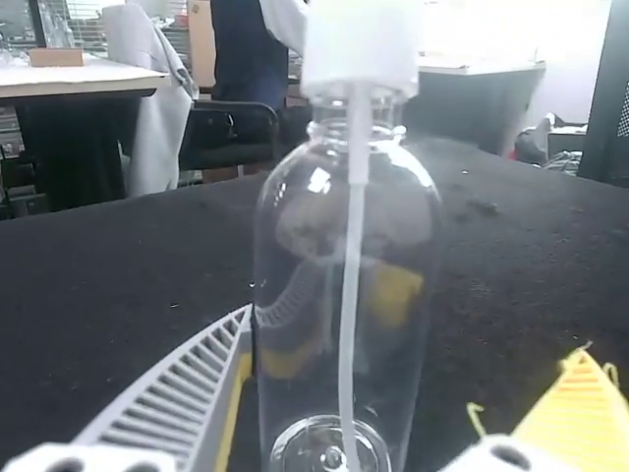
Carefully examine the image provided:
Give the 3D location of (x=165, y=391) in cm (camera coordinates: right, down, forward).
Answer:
(-2.7, 3.2, 8.9)

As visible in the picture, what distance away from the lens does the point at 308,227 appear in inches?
3.67

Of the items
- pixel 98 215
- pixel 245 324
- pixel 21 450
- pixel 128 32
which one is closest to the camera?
pixel 245 324

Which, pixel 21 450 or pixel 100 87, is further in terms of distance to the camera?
pixel 100 87

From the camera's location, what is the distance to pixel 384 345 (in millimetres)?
101

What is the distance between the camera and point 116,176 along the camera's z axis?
1.67 m

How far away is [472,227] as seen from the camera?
0.31 metres

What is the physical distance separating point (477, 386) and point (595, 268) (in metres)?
0.14

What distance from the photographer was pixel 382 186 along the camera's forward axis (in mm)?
93

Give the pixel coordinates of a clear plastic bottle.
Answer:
[344,276]

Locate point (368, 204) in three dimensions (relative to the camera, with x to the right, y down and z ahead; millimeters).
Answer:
(13, -5, 91)

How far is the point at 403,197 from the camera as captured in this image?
0.311 ft

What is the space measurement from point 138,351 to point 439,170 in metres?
0.33

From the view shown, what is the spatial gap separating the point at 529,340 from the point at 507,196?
0.20m

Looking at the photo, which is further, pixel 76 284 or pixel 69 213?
pixel 69 213

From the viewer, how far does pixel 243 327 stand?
0.11 metres

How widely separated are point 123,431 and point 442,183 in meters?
0.36

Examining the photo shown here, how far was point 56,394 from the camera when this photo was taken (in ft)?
0.56
